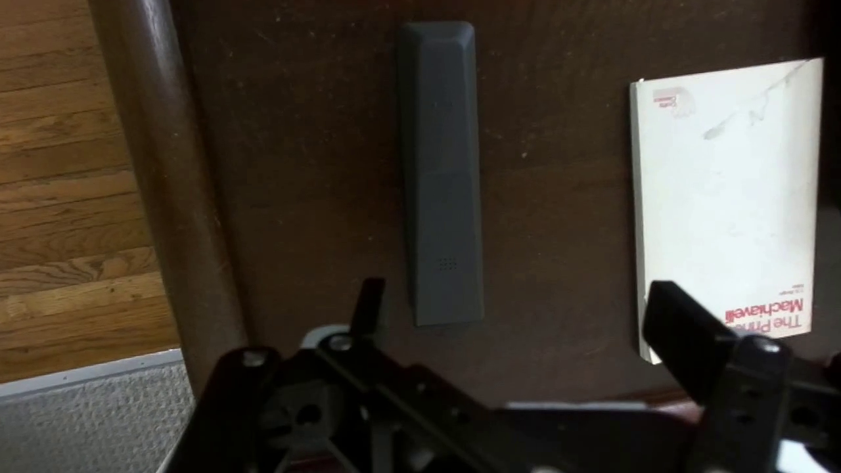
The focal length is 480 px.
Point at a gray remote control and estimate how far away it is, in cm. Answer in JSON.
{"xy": [447, 190], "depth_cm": 28.3}
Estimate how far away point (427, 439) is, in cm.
8.2
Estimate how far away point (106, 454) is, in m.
1.01
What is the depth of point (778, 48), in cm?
30.4
